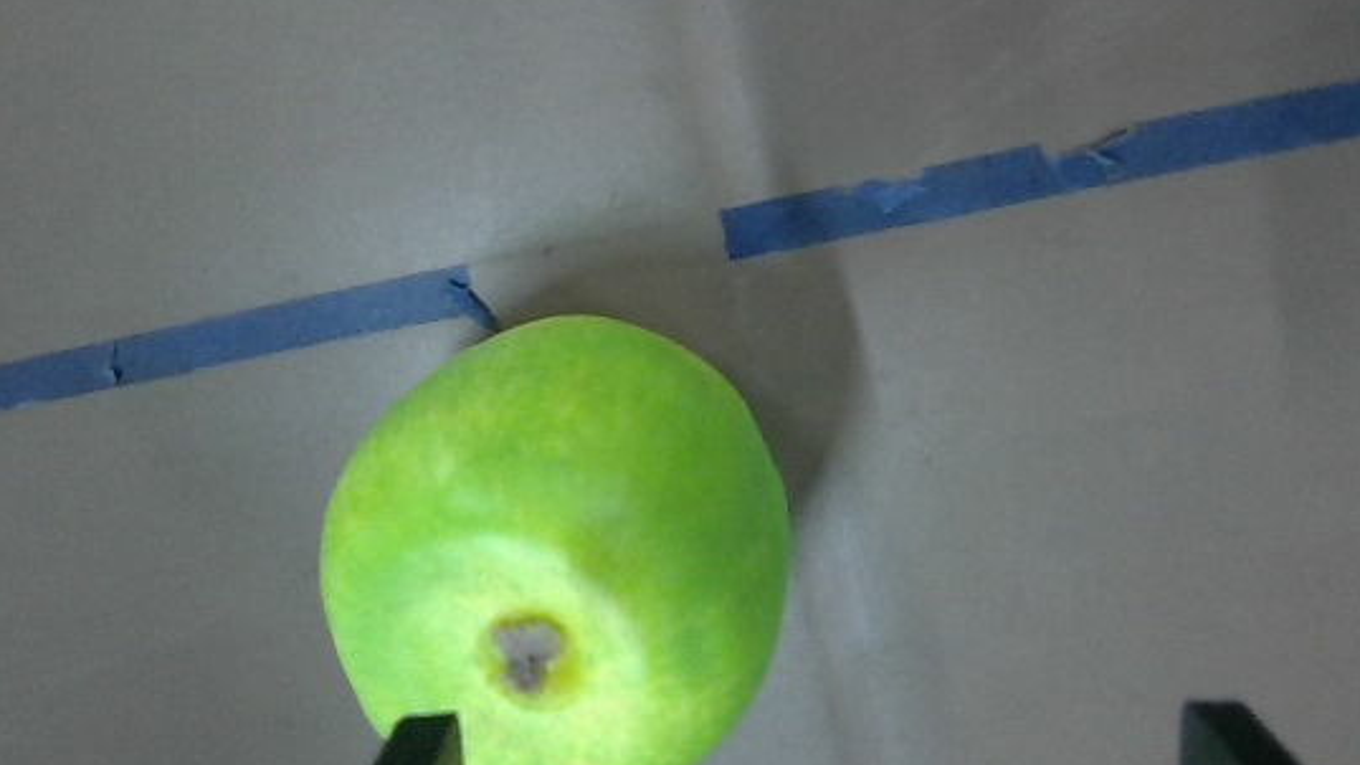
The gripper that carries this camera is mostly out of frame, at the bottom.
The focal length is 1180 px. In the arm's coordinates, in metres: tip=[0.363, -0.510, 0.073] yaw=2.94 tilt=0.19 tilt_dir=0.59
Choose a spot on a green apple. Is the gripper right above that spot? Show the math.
Green apple: at (555, 535)
Spot straight below the gripper: (838, 506)
Offset right in the picture ≈ -0.037 m
Offset up in the picture ≈ 0.023 m (measured parallel to the ground, though from here the point appears below the landing spot)
Picture right, in the arm's axes = (cos(yaw), sin(yaw)) = (cos(2.94), sin(2.94)) = (-0.980, 0.200)
Picture up, in the arm's axes = (-sin(yaw), cos(yaw)) = (-0.200, -0.980)
Move = offset right * picture right + offset up * picture up = -0.037 * (-0.980, 0.200) + 0.023 * (-0.200, -0.980) = (0.032, -0.030) m
Target = tip + move = (0.363, -0.510) + (0.032, -0.030) = (0.395, -0.540) m
Distance to move = sqrt(0.032^2 + (-0.030)^2) = 0.044 m
Lined up (within 0.02 m)? 0.044 >= 0.02, so no
